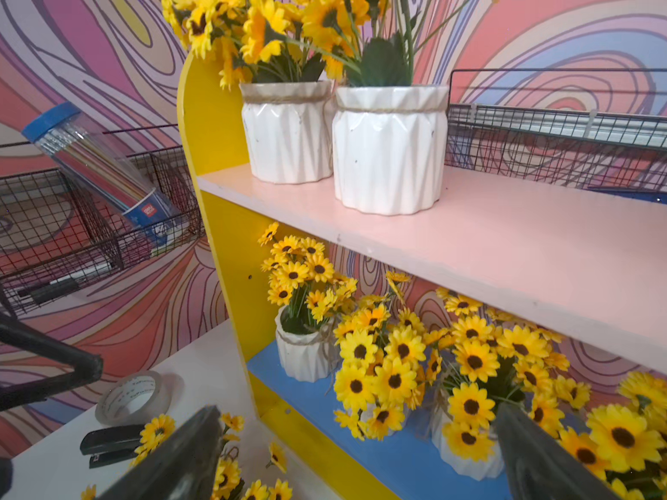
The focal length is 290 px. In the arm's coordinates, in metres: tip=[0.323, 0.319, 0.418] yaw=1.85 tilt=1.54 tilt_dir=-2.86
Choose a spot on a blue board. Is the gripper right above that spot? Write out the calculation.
Blue board: pixel (404, 462)
Going straight down, the gripper lands at: (363, 423)
Gap right in the image ≈ 0.054 m
Gap up in the image ≈ 0.128 m, after correcting for the viewing angle (in raw pixels, the point is below the landing spot)
Image right, in the arm's axes = (cos(yaw), sin(yaw)) = (cos(1.85), sin(1.85)) = (-0.276, 0.961)
Image up, in the arm's axes = (-sin(yaw), cos(yaw)) = (-0.961, -0.276)
Move = gap right × image right + gap up × image up = 0.054 × (-0.276, 0.961) + 0.128 × (-0.961, -0.276) = (-0.138, 0.017) m
New position = tip + move = (0.323, 0.319) + (-0.138, 0.017) = (0.185, 0.336) m
Length of the move = √((-0.138)² + 0.017²) = 0.139 m
Lined up (within 0.02 m)? 0.139 ≥ 0.02, so no
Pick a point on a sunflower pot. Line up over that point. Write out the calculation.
Sunflower pot: pixel (389, 131)
Going straight down, the gripper lands at: (363, 423)
Gap right in the image ≈ 0.016 m
Gap up in the image ≈ 0.148 m
Image right, in the arm's axes = (cos(yaw), sin(yaw)) = (cos(1.85), sin(1.85)) = (-0.276, 0.961)
Image up, in the arm's axes = (-sin(yaw), cos(yaw)) = (-0.961, -0.276)
Move = gap right × image right + gap up × image up = 0.016 × (-0.276, 0.961) + 0.148 × (-0.961, -0.276) = (-0.147, -0.025) m
New position = tip + move = (0.323, 0.319) + (-0.147, -0.025) = (0.176, 0.294) m
Length of the move = √((-0.147)² + (-0.025)²) = 0.149 m
Lined up already (within 0.02 m)? 0.149 ≥ 0.02, so no
